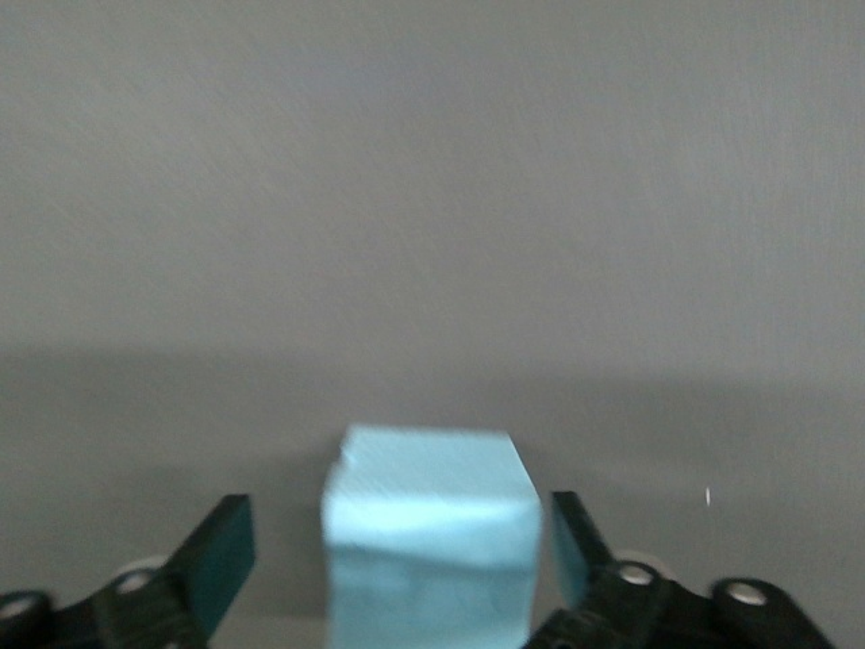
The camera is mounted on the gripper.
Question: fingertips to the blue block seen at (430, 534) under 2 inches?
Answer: Yes

